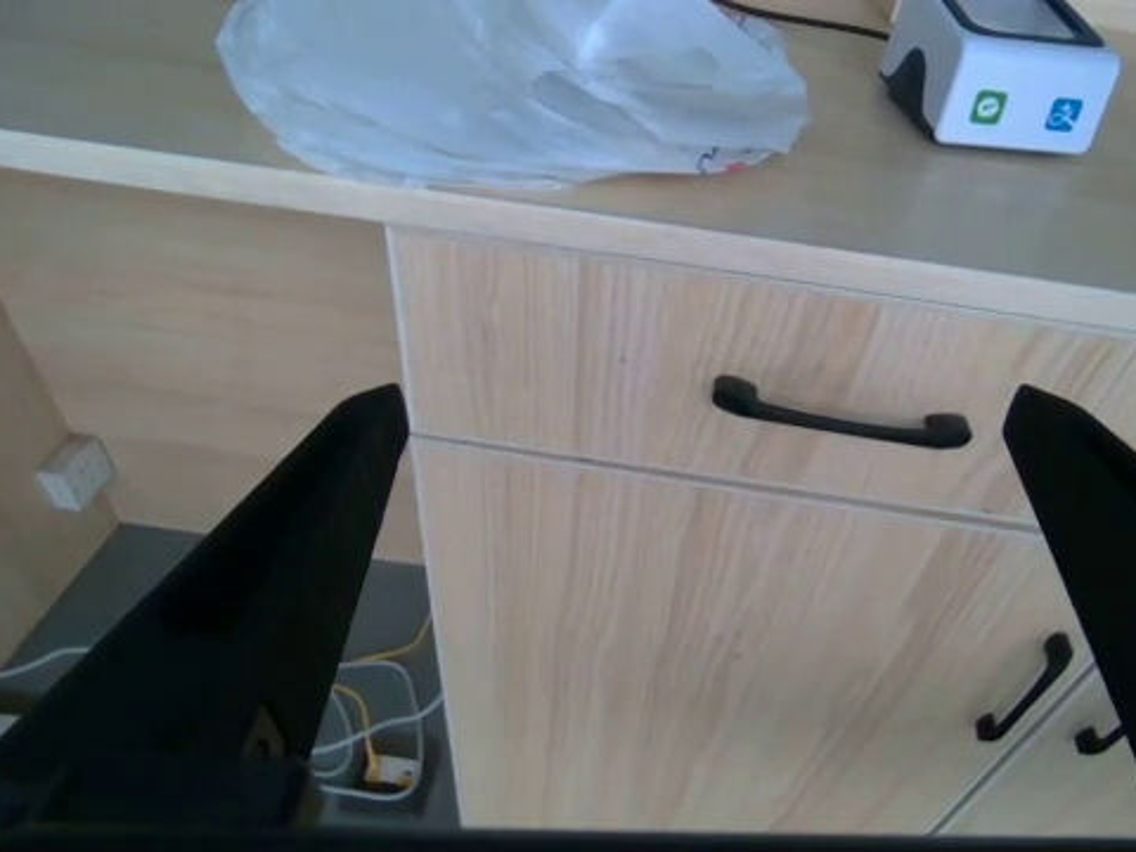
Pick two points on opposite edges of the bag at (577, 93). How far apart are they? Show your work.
Actual size ≈ 26.1 cm
Edge pixels: (240, 93), (805, 93)
Size in pixels = 805 − 240 = 565 px
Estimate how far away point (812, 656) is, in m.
0.480
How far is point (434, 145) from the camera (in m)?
0.331
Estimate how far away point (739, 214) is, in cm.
31.1
